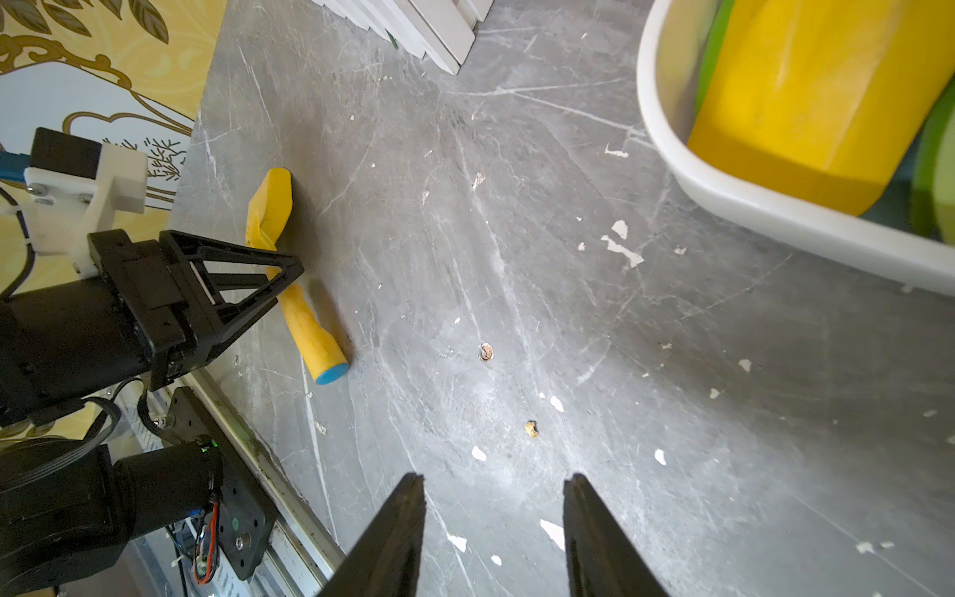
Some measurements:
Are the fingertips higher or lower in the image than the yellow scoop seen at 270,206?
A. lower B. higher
A
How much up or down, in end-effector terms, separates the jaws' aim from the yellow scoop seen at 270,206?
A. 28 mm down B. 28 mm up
B
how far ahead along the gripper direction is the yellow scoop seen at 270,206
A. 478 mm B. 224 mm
B
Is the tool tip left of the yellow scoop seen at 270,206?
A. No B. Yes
A
